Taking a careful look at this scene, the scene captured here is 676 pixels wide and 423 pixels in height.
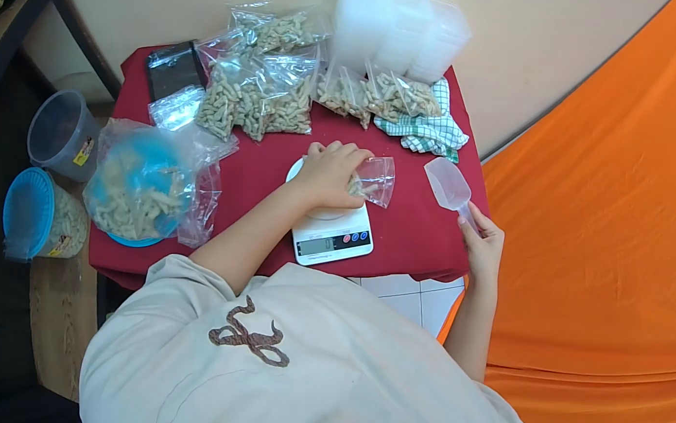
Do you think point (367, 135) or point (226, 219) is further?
point (367, 135)

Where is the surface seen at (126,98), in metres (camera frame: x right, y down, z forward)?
(-0.461, -0.232, 0.492)

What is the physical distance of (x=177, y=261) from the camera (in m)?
0.333

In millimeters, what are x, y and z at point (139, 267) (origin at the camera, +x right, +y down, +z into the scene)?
(-340, 106, 426)

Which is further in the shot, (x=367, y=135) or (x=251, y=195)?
(x=367, y=135)

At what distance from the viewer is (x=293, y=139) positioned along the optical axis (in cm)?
54.4

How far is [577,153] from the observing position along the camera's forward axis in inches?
29.01

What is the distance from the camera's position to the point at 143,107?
493 mm

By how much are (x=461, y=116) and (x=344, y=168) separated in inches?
15.58

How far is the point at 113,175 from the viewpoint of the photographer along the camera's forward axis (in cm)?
42.6

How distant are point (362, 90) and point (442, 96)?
192 millimetres

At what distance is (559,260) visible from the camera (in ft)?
2.761

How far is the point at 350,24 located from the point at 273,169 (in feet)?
0.970

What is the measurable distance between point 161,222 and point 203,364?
339mm

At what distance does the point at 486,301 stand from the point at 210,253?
398 millimetres

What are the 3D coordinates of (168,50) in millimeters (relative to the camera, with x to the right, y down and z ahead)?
(-386, -354, 521)

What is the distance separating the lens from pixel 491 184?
118.0 centimetres

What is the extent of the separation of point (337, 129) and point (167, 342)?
0.482m

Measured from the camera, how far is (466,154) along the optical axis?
0.607 meters

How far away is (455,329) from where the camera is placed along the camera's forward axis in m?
0.426
